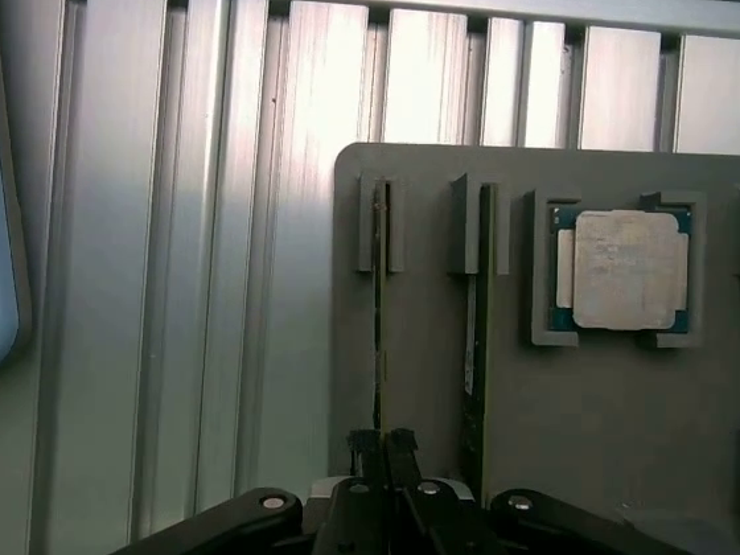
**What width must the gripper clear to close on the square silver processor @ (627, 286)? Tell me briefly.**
Around 0.040m across.

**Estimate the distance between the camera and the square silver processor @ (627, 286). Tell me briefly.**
Close to 0.188m.

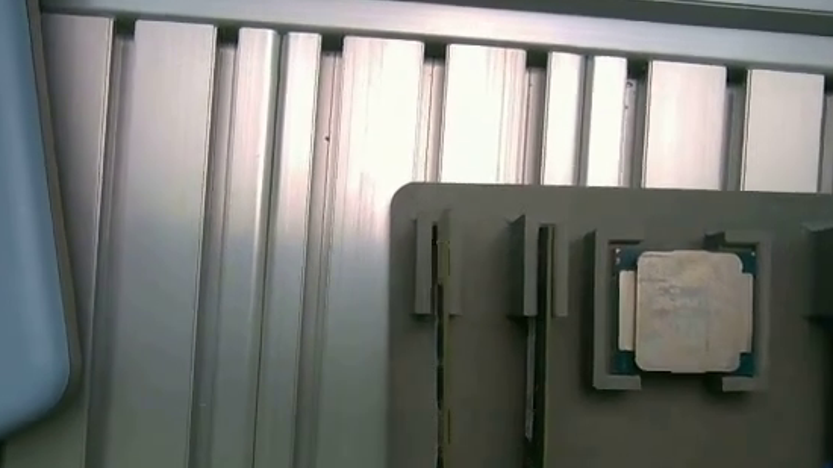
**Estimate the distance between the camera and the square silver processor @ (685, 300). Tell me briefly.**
Close to 0.211m.

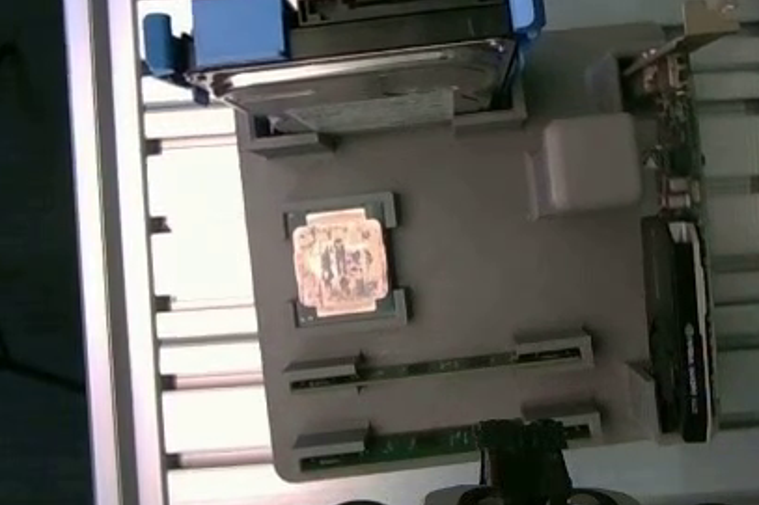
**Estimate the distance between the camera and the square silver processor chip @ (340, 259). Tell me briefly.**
Close to 0.347m.

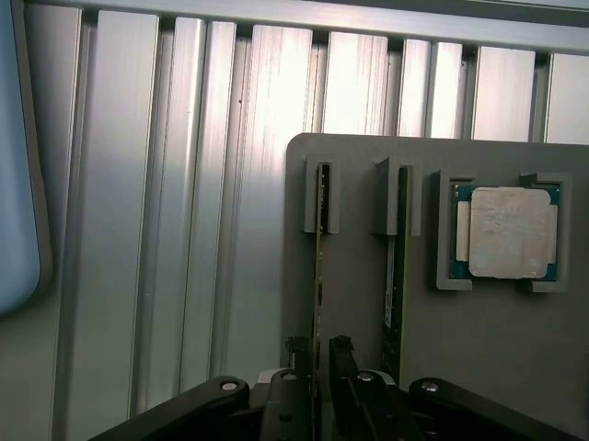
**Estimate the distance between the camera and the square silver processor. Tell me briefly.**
Close to 0.170m.

